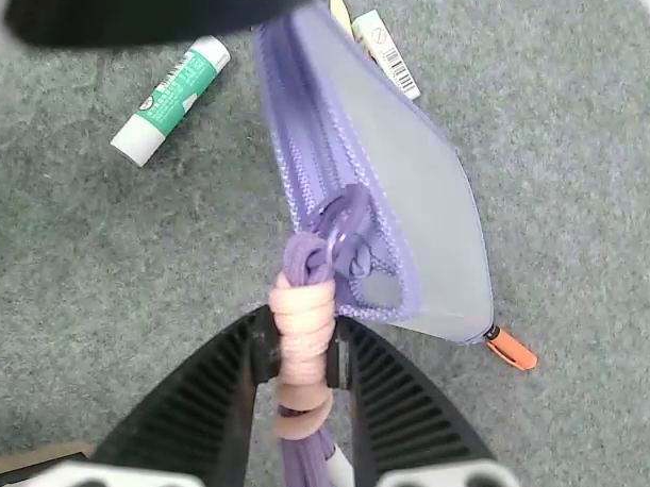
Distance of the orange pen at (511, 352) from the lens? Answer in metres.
Looks like 0.333 m.
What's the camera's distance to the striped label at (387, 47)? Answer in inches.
Its depth is about 11.8 in.
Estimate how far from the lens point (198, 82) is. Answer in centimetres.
Roughly 26.6 cm.
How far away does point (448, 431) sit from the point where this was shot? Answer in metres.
The camera is 0.086 m from point (448, 431).
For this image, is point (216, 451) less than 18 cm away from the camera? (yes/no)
yes
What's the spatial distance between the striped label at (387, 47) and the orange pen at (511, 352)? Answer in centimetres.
roughly 22.1 cm
